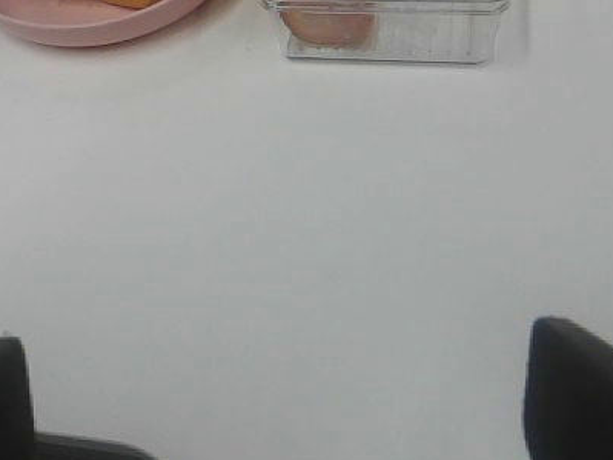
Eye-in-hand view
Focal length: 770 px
(1) How far off is the point at [65, 310] from whoever took this picture? No need to be exact. Don't use digits.
Solution: Fifteen inches
(2) In this image, which is closer: the point at [246, 411] or the point at [112, 193]?
Solution: The point at [246, 411]
(3) Which is nearer to us in this shot, the point at [351, 405] or the point at [493, 156]?
Solution: The point at [351, 405]
(4) what is distance of the point at [159, 290] to the camera
No need to be exact. Don't use digits.
Solution: Fifteen inches
(5) What's the distance to the point at [125, 326] from the camera position? No need to be exact. Don't use digits.
Solution: Fifteen inches
(6) how far the point at [246, 411] from the point at [159, 290]
No need to be exact. Don't use digits.
Solution: Three inches
